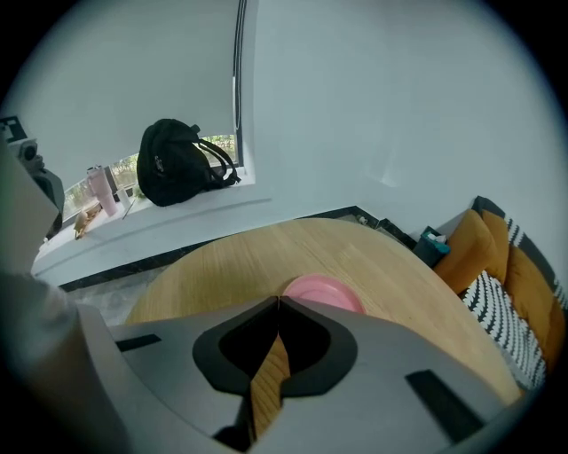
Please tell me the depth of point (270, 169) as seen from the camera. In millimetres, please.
624 mm.
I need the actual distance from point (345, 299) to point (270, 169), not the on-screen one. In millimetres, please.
634 mm.
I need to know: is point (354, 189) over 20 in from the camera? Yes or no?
Yes.
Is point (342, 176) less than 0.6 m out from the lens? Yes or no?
No.
